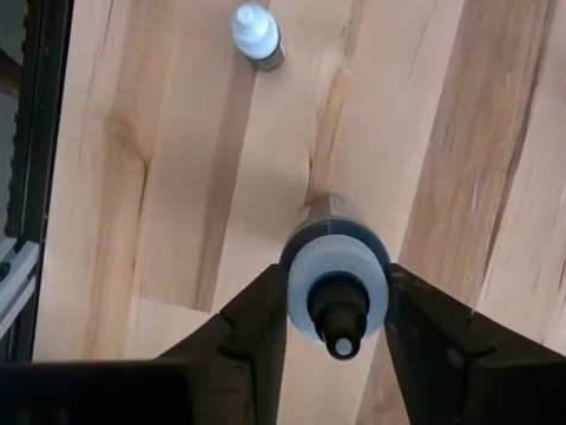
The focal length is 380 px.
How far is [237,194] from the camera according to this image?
200 mm

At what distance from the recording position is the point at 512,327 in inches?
7.55

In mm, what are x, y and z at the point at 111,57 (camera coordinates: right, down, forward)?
(-88, -79, 199)

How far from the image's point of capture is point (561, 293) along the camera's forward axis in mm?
186

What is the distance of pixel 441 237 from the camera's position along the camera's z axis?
0.624 ft

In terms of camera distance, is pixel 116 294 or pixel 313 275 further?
pixel 116 294

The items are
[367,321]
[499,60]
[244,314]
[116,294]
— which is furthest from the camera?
[116,294]

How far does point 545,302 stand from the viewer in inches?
7.40

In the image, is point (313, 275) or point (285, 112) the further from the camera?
point (285, 112)

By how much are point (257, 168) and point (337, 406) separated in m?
0.137

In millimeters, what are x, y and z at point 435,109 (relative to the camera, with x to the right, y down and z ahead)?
(74, -50, 183)

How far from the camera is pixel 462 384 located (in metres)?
0.060

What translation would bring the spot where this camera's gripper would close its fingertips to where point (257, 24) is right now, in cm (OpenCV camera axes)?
(-2.5, -9.2, 4.1)

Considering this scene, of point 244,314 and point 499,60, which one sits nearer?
point 244,314

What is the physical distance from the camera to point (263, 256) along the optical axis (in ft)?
0.663

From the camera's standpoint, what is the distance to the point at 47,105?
20.6cm

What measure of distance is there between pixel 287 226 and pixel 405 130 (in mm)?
76

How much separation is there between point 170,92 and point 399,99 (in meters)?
0.115

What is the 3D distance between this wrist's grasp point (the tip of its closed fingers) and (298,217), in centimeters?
7.6

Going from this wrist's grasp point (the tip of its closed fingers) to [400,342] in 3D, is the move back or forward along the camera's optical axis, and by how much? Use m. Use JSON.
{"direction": "back", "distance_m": 0.022}

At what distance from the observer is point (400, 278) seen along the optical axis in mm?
93

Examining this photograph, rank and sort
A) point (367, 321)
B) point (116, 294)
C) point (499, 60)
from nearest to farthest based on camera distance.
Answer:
point (367, 321)
point (499, 60)
point (116, 294)

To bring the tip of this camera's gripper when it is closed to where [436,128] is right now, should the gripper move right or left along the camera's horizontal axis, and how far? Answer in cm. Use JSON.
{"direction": "right", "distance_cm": 6.0}

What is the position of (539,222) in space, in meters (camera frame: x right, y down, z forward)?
(0.127, 0.005, 0.183)

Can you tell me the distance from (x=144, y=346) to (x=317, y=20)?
0.643 ft

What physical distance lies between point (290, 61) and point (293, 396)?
0.177m

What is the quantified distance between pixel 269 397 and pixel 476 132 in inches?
6.40
